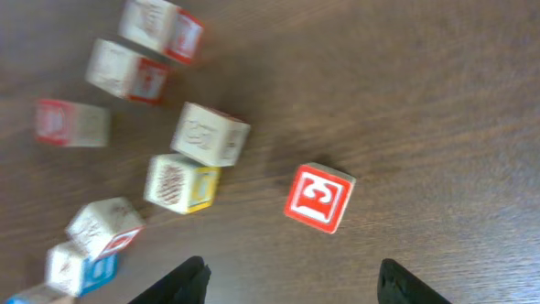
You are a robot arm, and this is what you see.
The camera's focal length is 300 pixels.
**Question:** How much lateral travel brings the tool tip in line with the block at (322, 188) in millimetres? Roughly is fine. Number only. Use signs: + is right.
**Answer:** 17

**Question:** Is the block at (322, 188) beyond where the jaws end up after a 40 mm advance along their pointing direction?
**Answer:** yes

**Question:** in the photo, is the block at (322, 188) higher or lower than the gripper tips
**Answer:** higher

